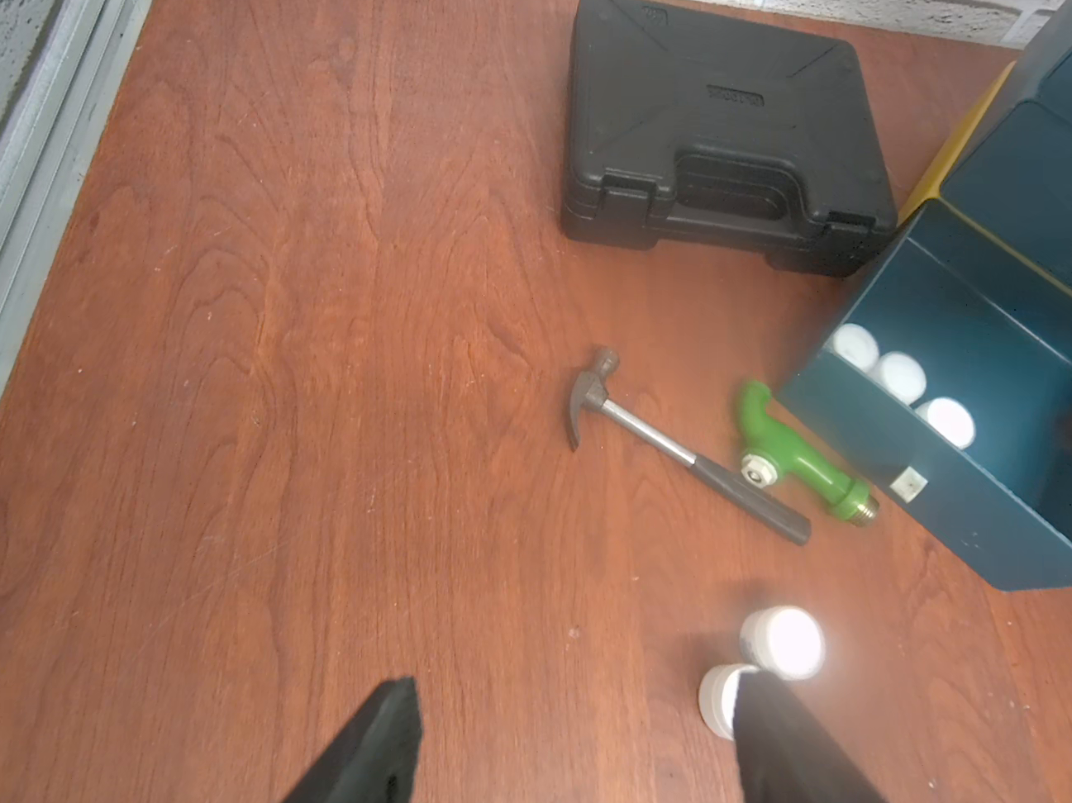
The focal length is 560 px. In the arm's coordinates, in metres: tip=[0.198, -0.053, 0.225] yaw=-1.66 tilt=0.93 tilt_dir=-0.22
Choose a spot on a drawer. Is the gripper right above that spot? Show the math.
Drawer: at (1002, 519)
Going straight down, the gripper lands at: (514, 670)
Offset right in the picture ≈ 0.271 m
Offset up in the picture ≈ 0.070 m
Picture right, in the arm's axes = (cos(yaw), sin(yaw)) = (cos(-1.66), sin(-1.66)) = (-0.089, -0.996)
Picture up, in the arm's axes = (-sin(yaw), cos(yaw)) = (0.996, -0.089)
Move = offset right · picture right + offset up · picture up = 0.271 · (-0.089, -0.996) + 0.070 · (0.996, -0.089) = (0.046, -0.276) m
New position = tip + move = (0.198, -0.053) + (0.046, -0.276) = (0.244, -0.329) m
Length of the move = √(0.046² + (-0.276)²) = 0.280 m
Lined up (within 0.02 m)? 0.280 ≥ 0.02, so no
